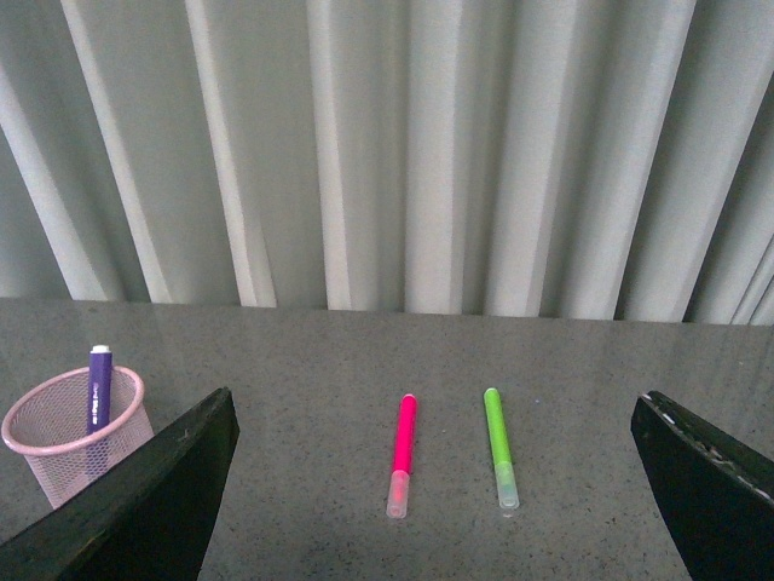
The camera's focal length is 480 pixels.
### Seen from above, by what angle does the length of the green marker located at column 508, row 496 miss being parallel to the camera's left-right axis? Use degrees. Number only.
86

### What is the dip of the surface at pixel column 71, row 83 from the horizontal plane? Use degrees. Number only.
90

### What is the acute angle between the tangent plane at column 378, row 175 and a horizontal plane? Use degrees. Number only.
88

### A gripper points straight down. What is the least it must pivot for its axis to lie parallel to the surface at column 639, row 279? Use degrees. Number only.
2

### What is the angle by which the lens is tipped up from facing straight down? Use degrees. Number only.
62

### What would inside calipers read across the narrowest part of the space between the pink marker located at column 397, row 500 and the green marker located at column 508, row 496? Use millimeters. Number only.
67

